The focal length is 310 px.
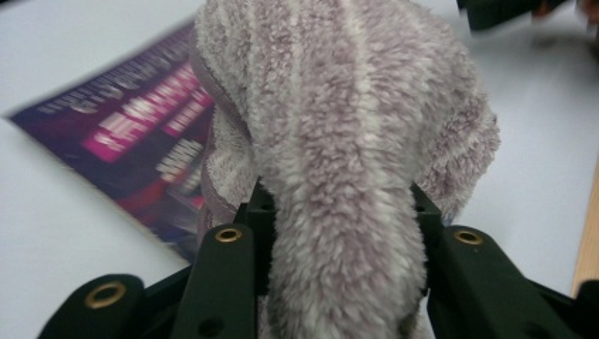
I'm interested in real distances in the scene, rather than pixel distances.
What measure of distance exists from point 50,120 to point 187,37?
4.78 inches

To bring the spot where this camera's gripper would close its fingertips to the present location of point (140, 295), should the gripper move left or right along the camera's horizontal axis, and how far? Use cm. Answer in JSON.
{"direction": "left", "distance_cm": 3.9}

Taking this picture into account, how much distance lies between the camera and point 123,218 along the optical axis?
17.0cm

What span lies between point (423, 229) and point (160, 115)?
18.8 centimetres

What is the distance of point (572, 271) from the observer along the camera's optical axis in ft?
0.497

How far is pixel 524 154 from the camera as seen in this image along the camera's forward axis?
19.4cm

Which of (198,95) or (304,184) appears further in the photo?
(198,95)

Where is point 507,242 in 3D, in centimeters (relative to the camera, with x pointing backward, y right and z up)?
(-16.1, 11.0, -3.8)

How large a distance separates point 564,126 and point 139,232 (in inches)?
10.94

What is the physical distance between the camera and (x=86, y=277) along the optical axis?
0.498ft

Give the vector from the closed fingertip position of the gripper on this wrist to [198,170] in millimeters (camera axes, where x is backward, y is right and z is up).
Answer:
(-66, -69, 7)

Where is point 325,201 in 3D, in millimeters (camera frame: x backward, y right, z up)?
(-69, 6, -7)

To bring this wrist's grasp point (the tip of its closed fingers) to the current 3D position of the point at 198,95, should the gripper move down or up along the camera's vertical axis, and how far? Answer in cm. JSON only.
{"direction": "up", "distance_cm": 6.0}

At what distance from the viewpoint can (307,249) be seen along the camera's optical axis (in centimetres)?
6.7

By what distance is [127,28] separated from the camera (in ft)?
0.928

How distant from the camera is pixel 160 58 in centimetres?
24.2

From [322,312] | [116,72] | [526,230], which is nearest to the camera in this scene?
[322,312]

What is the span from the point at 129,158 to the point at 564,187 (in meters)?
0.259

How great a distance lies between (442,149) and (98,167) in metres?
0.182

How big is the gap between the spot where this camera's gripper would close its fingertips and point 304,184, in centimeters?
4.2

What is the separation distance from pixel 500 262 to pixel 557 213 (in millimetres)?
148

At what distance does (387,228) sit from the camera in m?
0.066

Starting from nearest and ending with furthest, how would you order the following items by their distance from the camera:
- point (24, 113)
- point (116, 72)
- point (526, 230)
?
point (526, 230), point (24, 113), point (116, 72)

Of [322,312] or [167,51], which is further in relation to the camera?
[167,51]

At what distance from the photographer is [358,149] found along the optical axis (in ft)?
0.241

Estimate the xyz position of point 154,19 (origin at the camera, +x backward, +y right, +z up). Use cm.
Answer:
(-29.2, -13.9, 14.5)

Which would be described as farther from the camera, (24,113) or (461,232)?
(24,113)
